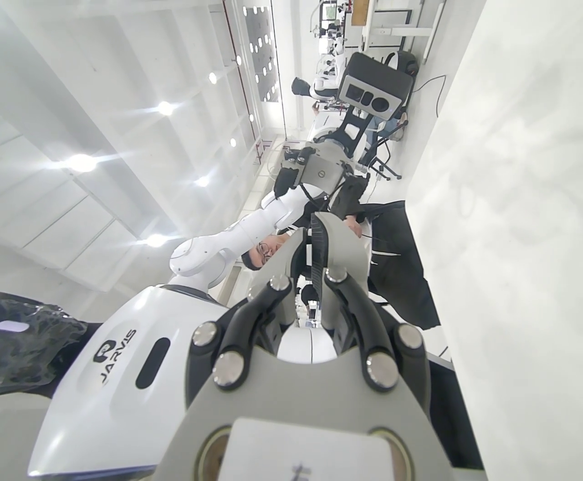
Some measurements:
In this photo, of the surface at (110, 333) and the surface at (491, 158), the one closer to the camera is the surface at (491, 158).
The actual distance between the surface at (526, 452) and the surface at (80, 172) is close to 413.4 centimeters.
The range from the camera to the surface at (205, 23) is 395.2 centimeters.
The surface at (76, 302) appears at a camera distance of 281.2 centimeters.
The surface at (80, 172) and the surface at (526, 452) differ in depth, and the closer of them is the surface at (526, 452).
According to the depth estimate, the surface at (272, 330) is 8.2 centimeters from the camera.
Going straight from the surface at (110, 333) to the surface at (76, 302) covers 389.5 centimeters.
